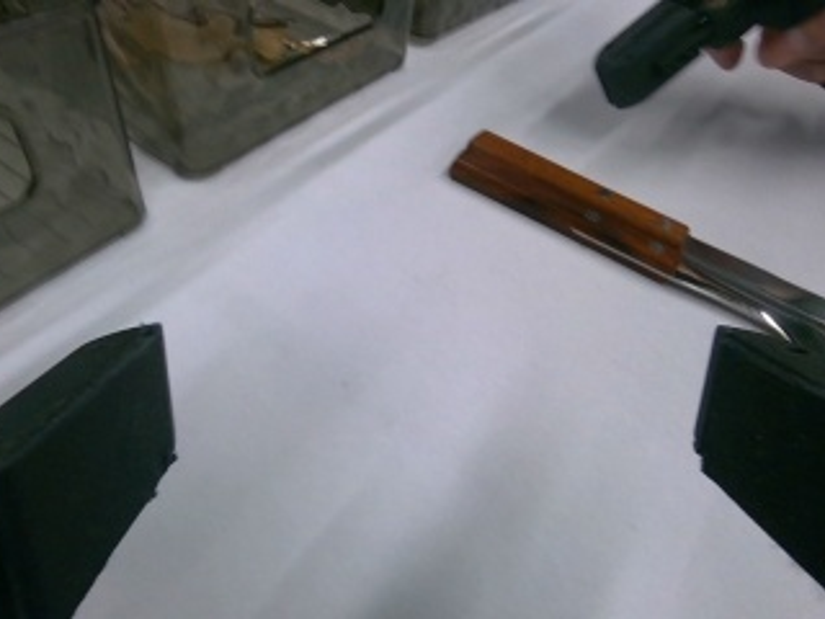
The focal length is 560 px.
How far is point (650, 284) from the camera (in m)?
0.214
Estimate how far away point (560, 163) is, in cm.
26.0
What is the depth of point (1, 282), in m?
0.166
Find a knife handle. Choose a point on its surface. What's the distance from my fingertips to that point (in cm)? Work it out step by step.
Where the fingertips would meet: pixel (431, 346), depth: about 11.4 cm
Knife handle: pixel (504, 171), depth: about 23.4 cm
Forward = object depth - fingertip depth = 23.4 - 11.4 = 12.0 cm
Right of the fingertips: about 4.0 cm
Down from the fingertips: about -6.5 cm
Distance = sqrt(forward^2 + right^2 + down^2) = sqrt(12.0^2 + 4.0^2 + (-6.5)^2) = 14.2 cm
